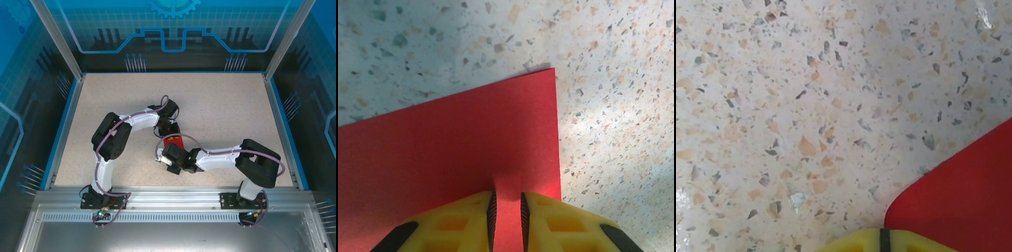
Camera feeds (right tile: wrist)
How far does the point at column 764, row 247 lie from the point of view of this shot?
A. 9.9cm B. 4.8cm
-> A
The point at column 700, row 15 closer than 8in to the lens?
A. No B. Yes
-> B
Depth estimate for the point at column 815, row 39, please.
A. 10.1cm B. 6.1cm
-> A
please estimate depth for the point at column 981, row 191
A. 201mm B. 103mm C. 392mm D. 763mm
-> B
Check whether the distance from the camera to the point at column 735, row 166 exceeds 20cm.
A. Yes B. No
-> B
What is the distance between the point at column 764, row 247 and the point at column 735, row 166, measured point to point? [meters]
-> 0.022m
